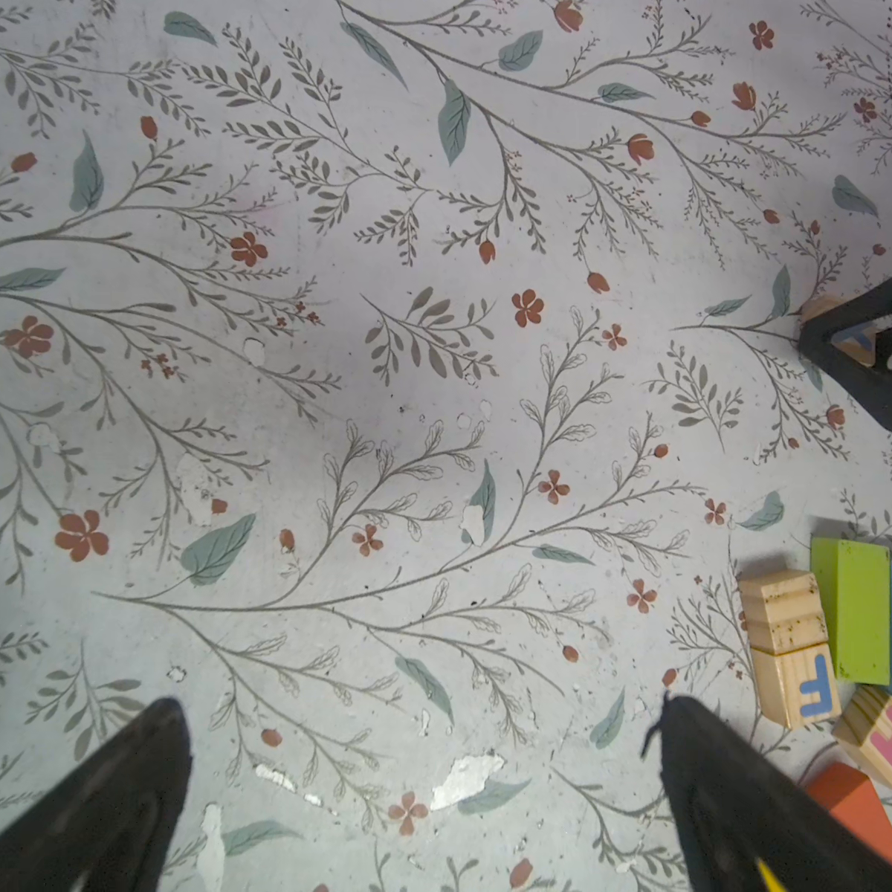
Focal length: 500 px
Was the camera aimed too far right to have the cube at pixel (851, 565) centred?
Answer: no
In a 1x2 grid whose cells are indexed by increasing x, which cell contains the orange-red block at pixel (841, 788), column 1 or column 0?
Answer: column 1
